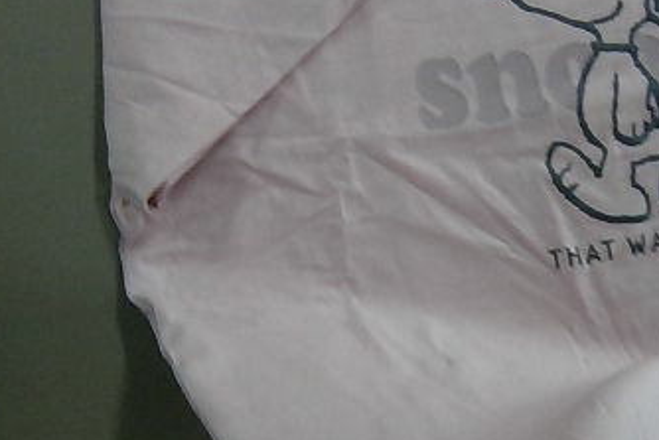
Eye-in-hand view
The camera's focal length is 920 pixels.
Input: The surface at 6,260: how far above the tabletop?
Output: 0.0 cm.
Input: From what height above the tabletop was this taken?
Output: 42.7 cm.
